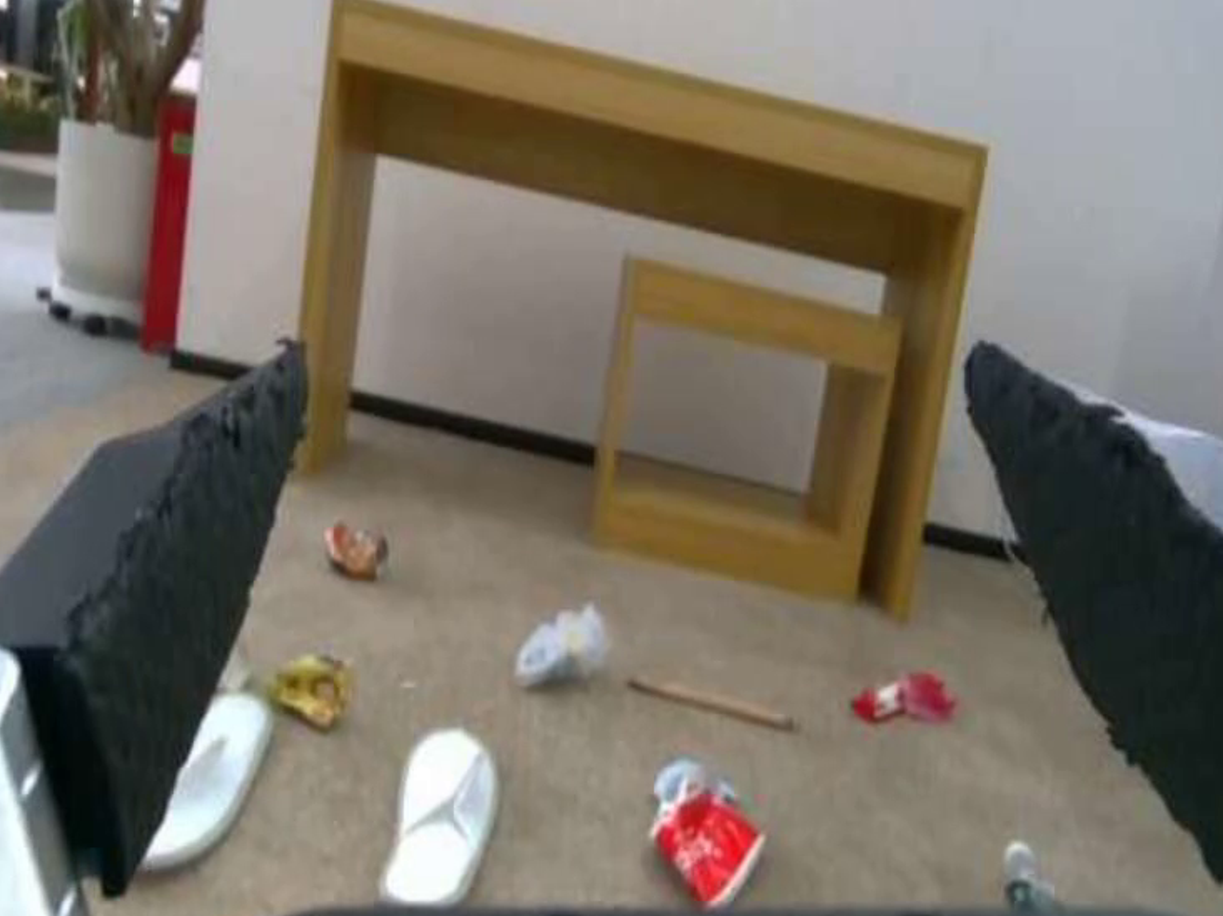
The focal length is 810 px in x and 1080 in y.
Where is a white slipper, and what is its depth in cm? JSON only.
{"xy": [449, 783], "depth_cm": 84.2}
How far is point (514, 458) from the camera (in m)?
2.146
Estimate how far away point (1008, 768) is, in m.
1.206
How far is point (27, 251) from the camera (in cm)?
339.4
